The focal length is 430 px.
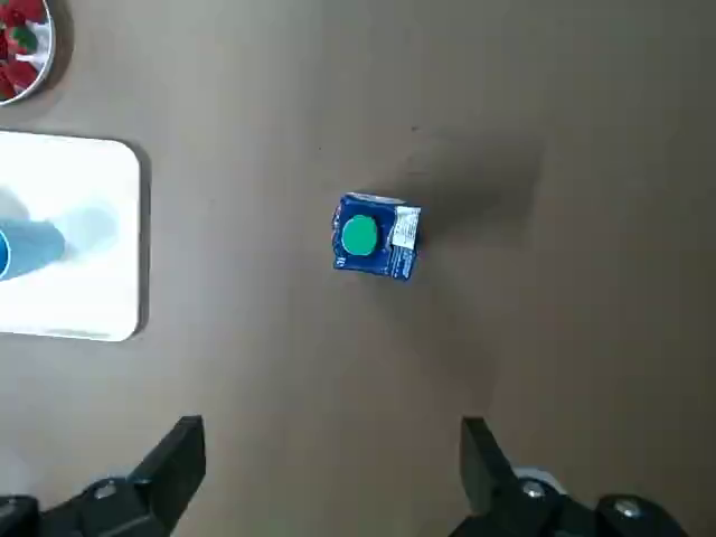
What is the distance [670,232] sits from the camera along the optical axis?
22.29 inches

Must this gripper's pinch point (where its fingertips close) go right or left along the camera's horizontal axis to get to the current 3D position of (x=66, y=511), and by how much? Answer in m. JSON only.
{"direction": "left", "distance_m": 0.056}

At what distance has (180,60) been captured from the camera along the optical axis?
54.3 centimetres

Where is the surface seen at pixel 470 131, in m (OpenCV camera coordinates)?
(0.142, -0.178, 0.553)

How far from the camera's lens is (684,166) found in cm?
55.4

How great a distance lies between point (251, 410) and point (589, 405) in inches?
18.62

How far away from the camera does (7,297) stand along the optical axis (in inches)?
22.92

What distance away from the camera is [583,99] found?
1.787 ft

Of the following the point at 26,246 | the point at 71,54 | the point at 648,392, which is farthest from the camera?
the point at 648,392

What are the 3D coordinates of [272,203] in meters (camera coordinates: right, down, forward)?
(-0.114, -0.088, 0.568)

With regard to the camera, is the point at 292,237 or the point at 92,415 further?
the point at 92,415

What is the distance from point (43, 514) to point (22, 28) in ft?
2.10

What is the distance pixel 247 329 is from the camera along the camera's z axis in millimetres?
592

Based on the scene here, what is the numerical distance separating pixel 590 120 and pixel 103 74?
62.2 centimetres

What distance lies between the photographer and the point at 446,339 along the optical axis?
0.59 metres

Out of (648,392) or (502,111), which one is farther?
(648,392)

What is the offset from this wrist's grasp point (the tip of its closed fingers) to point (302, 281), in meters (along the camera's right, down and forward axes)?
(-0.068, -0.040, 0.426)

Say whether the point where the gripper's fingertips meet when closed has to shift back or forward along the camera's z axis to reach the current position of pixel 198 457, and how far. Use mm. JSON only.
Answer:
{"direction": "back", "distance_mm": 21}

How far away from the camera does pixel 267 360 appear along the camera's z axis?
0.60 metres

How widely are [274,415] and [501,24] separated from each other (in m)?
0.59

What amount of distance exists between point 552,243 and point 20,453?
803 millimetres

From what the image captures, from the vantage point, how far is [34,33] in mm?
526

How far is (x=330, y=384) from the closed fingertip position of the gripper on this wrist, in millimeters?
459

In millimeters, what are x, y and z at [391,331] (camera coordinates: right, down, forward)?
(43, 84, 590)

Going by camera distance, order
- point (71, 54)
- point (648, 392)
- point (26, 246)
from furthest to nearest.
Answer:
point (648, 392)
point (71, 54)
point (26, 246)

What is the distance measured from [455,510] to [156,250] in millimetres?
560
